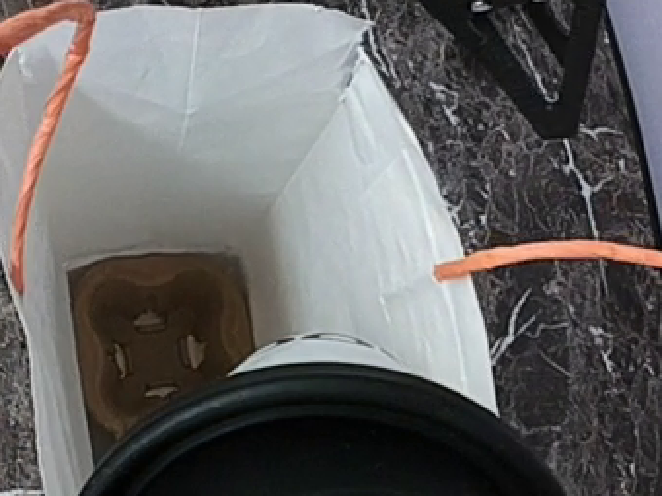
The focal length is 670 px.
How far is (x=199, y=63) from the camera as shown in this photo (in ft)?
0.656

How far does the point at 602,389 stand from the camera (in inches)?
20.68

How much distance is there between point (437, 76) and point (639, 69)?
0.284 metres

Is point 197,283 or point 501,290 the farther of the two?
point 501,290

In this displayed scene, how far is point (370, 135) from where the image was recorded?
0.217m

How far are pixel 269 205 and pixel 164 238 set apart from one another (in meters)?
0.080

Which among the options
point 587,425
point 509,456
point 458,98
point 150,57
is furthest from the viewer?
point 458,98

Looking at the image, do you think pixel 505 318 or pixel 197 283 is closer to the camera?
pixel 197 283

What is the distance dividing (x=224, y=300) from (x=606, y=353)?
1.110ft

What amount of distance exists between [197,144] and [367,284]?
82 millimetres

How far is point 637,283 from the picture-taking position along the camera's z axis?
57.9cm

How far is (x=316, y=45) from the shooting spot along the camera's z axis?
209 mm

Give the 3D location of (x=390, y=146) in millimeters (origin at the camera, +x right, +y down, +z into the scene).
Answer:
(18, -31, 205)

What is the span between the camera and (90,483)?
0.090m

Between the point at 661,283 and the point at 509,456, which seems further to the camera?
the point at 661,283

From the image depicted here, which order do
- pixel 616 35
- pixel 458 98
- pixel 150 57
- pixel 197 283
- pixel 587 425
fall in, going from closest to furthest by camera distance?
pixel 150 57 → pixel 197 283 → pixel 587 425 → pixel 458 98 → pixel 616 35

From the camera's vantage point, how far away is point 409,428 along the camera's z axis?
90mm

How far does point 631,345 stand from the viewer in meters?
0.553

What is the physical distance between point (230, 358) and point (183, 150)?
19.1 centimetres

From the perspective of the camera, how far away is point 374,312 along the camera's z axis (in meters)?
0.235

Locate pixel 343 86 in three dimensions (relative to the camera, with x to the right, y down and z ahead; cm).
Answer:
(0.4, -5.6, 22.7)

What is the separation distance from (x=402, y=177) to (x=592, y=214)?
0.441 metres

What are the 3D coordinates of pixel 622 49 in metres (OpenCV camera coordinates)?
(0.339, -0.237, 0.711)
